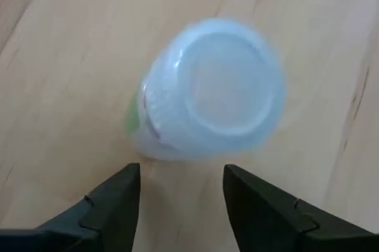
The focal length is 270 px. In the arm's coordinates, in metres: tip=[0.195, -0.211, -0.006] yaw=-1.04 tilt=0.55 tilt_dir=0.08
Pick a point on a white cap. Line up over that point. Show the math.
White cap: at (211, 91)
Spot straight below the gripper: (179, 176)
Gap right in the image ≈ -0.013 m (as if seen from straight overhead; perspective puts the point's pixel right of the landing spot)
Gap up in the image ≈ 0.019 m
Image right, in the arm's axes = (cos(yaw), sin(yaw)) = (cos(-1.04), sin(-1.04)) = (0.506, -0.862)
Image up, in the arm's axes = (-sin(yaw), cos(yaw)) = (0.862, 0.506)
Move = gap right × image right + gap up × image up = -0.013 × (0.506, -0.862) + 0.019 × (0.862, 0.506) = (0.010, 0.021) m
Goal = tip + move = (0.195, -0.211) + (0.010, 0.021) = (0.205, -0.190) m
Length of the move = √(0.010² + 0.021²) = 0.023 m
Lined up before moving (within 0.02 m)? 0.023 ≥ 0.02, so no
